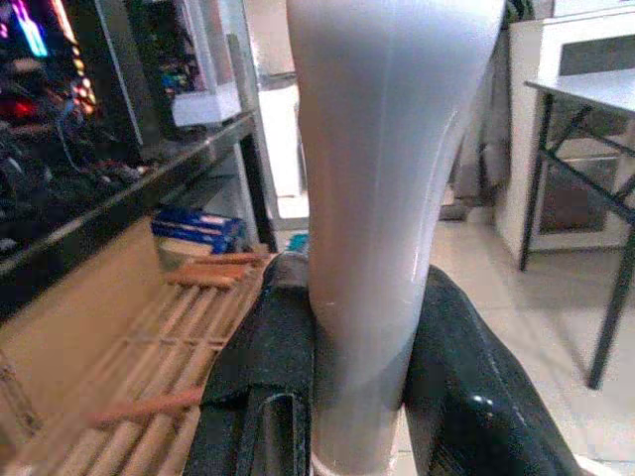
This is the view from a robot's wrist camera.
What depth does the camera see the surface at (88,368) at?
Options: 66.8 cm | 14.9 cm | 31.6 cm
66.8 cm
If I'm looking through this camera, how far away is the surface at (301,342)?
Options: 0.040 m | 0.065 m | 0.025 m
0.065 m
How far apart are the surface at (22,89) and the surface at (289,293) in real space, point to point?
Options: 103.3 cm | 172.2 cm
103.3 cm
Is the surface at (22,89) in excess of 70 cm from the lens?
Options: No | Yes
Yes
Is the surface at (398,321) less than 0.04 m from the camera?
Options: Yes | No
No
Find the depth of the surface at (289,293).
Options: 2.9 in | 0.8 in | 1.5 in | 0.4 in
2.9 in
